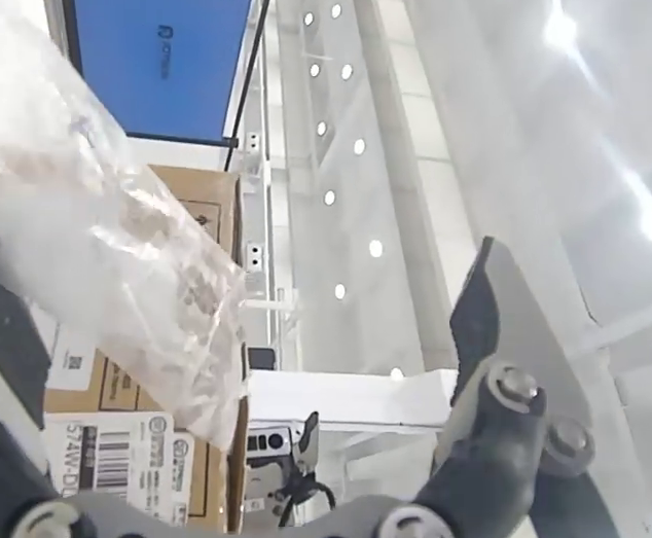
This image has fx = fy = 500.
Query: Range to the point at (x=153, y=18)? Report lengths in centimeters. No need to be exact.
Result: 237 cm
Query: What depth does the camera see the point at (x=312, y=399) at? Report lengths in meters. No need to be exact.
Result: 7.34 m
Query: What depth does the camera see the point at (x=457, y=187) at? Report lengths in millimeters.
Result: 8140 mm
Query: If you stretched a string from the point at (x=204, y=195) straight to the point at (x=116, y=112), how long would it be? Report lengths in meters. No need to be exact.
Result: 3.10 m
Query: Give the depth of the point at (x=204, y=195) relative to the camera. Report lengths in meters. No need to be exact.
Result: 0.26 m
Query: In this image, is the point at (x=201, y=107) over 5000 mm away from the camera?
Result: no
